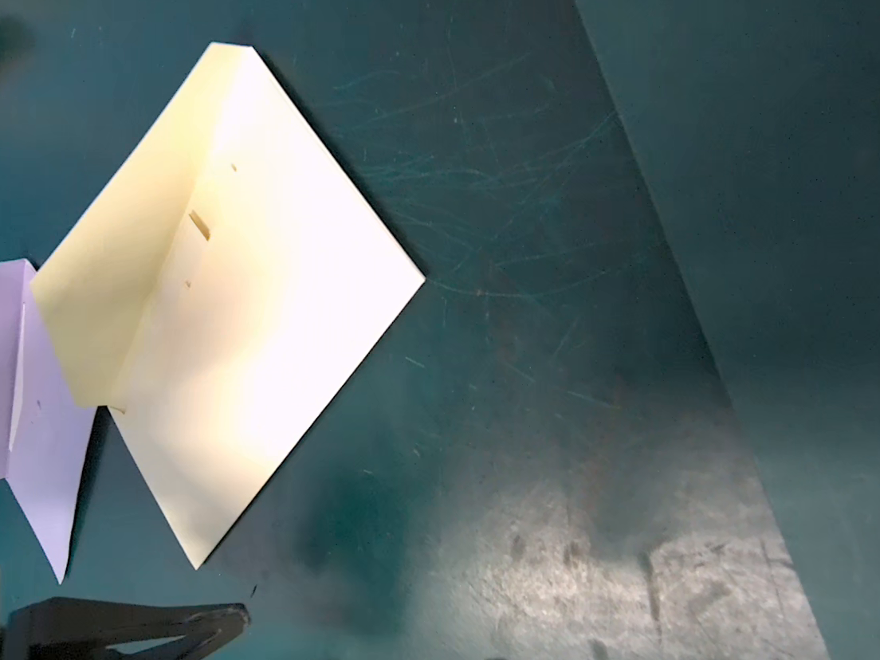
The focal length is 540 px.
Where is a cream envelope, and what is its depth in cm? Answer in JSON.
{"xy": [225, 282], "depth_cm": 24.0}
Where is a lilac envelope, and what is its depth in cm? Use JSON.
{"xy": [2, 406], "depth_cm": 42.5}
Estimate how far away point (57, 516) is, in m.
0.414
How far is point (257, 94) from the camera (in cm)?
20.9
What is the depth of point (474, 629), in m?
0.197
